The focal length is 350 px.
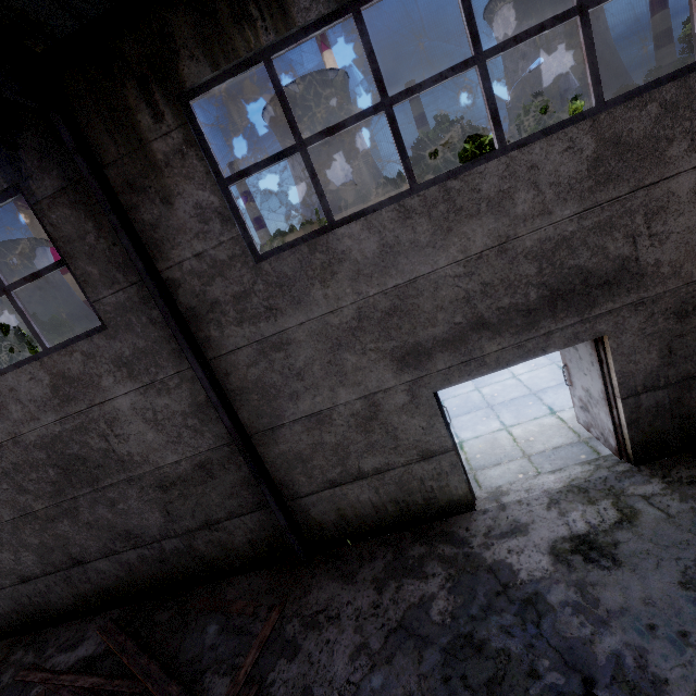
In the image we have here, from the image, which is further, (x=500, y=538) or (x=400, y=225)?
(x=500, y=538)

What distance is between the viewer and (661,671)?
3.19 metres

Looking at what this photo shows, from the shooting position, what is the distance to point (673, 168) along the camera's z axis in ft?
13.2

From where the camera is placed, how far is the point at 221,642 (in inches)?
205

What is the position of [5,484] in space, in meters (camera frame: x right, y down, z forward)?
(-5.88, 2.35, 5.98)

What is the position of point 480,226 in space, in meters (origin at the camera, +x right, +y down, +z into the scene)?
(1.64, -1.51, 4.32)

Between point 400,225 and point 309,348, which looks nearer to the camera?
point 400,225

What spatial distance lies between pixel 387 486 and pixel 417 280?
3.27 m

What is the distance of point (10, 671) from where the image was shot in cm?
635

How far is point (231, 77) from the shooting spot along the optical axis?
13.3 ft

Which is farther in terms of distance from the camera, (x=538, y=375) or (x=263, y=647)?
(x=538, y=375)

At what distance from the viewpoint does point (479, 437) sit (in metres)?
7.38

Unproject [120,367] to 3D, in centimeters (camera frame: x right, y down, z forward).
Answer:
(-340, 28, 519)

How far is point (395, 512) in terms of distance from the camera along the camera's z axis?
224 inches

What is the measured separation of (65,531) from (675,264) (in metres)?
10.3

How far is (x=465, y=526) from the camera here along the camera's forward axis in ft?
17.7

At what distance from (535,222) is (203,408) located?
5240 mm

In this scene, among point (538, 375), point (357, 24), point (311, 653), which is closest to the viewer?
point (357, 24)

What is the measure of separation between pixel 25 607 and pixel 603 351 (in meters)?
11.3

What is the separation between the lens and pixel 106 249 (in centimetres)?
468

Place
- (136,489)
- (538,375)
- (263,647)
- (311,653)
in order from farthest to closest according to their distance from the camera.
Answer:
(538,375), (136,489), (263,647), (311,653)

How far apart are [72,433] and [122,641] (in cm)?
350

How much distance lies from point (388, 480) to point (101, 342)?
479 cm
